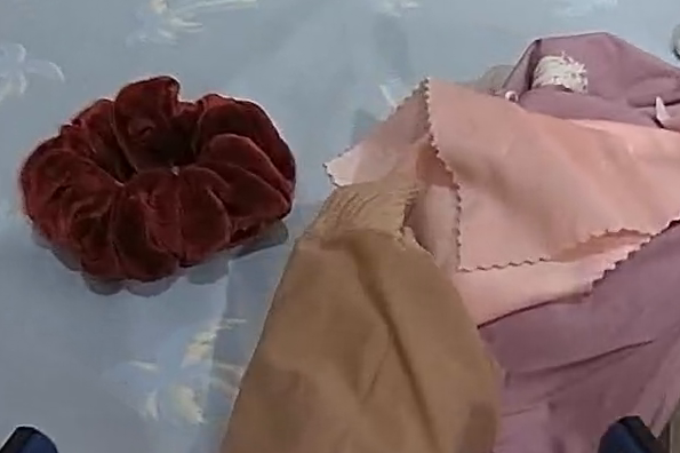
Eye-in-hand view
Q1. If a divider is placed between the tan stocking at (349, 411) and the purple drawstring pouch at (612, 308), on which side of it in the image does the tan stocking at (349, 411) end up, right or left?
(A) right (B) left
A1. (B)

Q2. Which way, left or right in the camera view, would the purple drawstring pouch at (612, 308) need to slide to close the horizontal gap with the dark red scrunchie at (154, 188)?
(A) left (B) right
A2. (A)

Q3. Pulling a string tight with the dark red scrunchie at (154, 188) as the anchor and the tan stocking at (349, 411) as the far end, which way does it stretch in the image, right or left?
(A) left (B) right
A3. (B)

